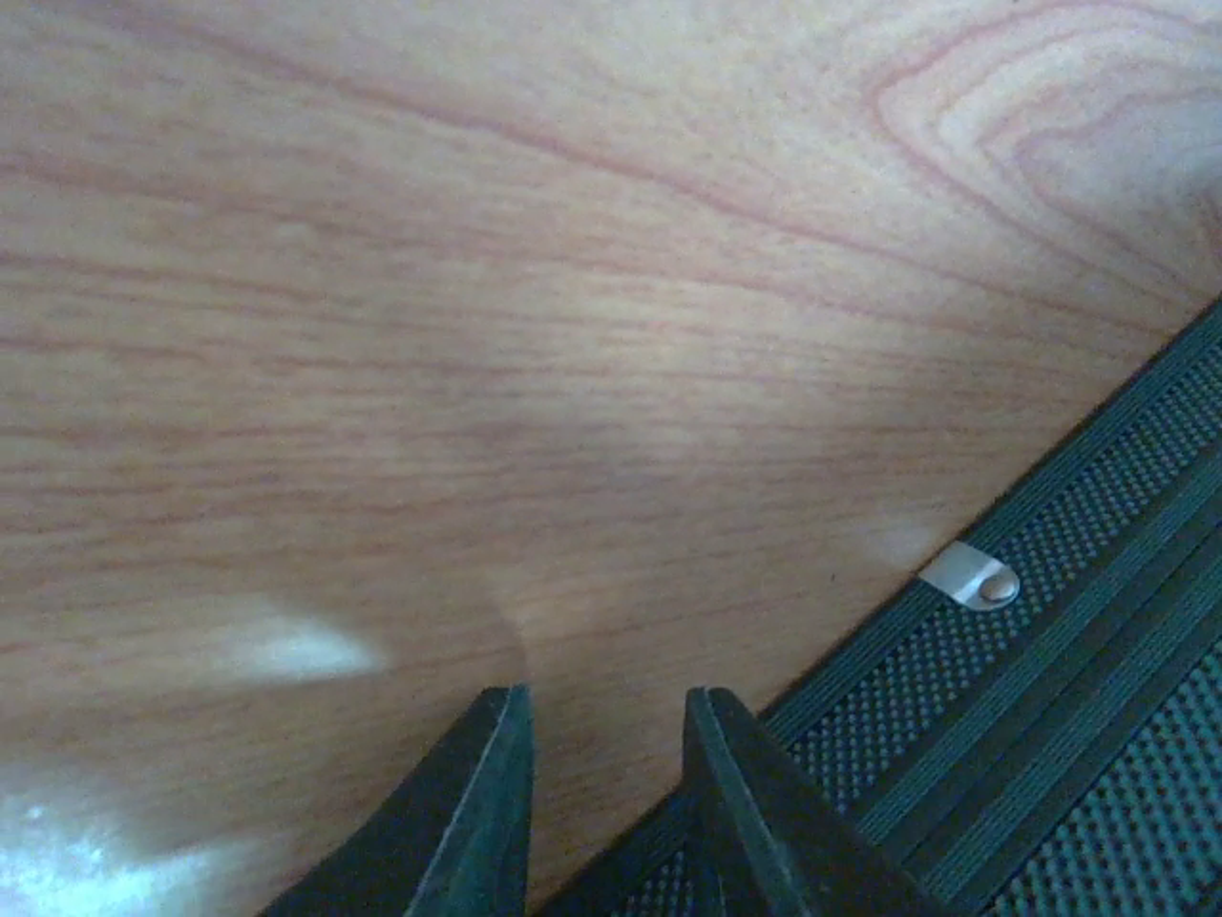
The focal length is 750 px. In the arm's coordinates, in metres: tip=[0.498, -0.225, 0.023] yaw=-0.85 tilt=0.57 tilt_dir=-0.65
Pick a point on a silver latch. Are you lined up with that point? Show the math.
Silver latch: at (974, 577)
Where the gripper would land: (587, 709)
Error right in the image ≈ 0.073 m
Error up in the image ≈ 0.003 m
Image right, in the arm's axes = (cos(yaw), sin(yaw)) = (cos(-0.85), sin(-0.85)) = (0.660, -0.751)
Image up, in the arm's axes = (-sin(yaw), cos(yaw)) = (0.751, 0.660)
Move = error right · image right + error up · image up = 0.073 · (0.660, -0.751) + 0.003 · (0.751, 0.660) = (0.050, -0.053) m
Target = tip + move = (0.498, -0.225) + (0.050, -0.053) = (0.548, -0.278) m
Length of the move = √(0.050² + (-0.053)²) = 0.073 m
Lined up (within 0.02 m)? 0.073 ≥ 0.02, so no
